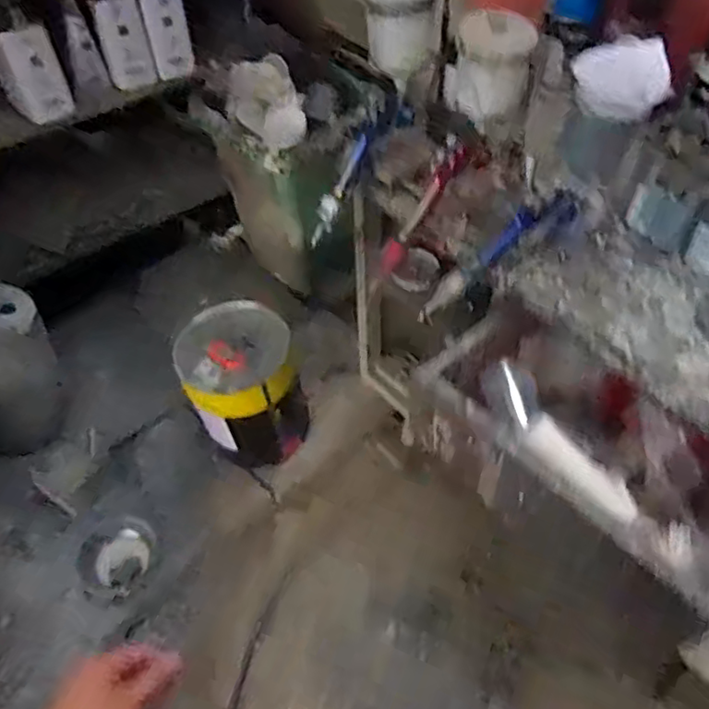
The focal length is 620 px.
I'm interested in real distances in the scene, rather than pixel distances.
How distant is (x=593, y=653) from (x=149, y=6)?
178.6cm

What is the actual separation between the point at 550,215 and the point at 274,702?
1.16 m

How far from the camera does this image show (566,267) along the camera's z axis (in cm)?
91.7

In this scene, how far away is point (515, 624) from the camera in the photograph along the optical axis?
136.6 cm

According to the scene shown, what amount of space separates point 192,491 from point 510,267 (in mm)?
1026

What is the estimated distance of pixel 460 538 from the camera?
146.8cm

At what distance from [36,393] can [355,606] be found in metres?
0.97

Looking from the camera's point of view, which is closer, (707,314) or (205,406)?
(707,314)

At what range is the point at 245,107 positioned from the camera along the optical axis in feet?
5.25

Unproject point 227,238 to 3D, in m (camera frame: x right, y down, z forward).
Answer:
(-0.399, -0.369, 2.080)

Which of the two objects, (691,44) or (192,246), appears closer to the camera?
(691,44)

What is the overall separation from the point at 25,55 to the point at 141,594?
4.037ft

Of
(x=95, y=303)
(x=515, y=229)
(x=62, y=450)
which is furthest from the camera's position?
(x=95, y=303)

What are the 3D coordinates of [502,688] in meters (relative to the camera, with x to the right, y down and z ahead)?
(0.332, 0.741, 1.323)

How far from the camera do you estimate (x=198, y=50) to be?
1663mm

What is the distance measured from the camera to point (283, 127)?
1601 mm

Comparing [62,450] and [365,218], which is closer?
[365,218]

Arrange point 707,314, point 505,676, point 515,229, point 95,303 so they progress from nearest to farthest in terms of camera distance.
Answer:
point 707,314
point 515,229
point 505,676
point 95,303

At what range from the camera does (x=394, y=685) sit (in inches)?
52.78

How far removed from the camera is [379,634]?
1.41 m

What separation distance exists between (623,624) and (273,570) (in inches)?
32.22

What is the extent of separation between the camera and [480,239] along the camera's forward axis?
942mm

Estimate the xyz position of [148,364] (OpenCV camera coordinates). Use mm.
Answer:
(-647, 38, 2057)
